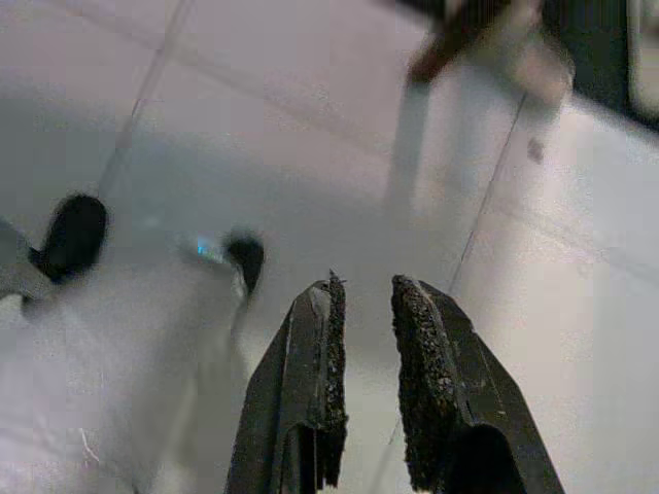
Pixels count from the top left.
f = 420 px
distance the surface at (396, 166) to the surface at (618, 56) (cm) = 51.7
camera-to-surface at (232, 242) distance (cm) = 63.3
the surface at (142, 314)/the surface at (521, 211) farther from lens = surface at (521, 211)
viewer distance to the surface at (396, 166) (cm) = 69.3
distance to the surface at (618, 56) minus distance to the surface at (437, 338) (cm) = 72.3
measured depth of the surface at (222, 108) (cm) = 66.1
